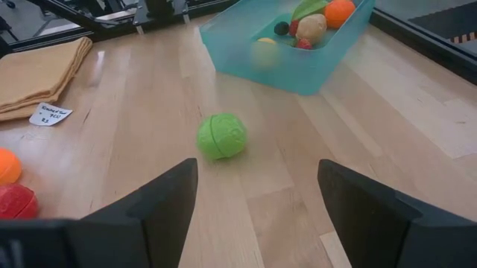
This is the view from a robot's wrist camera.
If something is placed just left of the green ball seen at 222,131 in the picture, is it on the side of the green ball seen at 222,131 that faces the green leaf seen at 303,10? no
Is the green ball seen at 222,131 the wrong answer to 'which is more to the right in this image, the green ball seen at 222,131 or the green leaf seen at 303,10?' yes
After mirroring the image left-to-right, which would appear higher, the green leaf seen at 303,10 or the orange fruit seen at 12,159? the green leaf
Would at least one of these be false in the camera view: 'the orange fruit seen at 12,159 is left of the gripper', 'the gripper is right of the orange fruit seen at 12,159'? no
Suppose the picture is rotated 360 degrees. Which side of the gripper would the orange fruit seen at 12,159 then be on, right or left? left
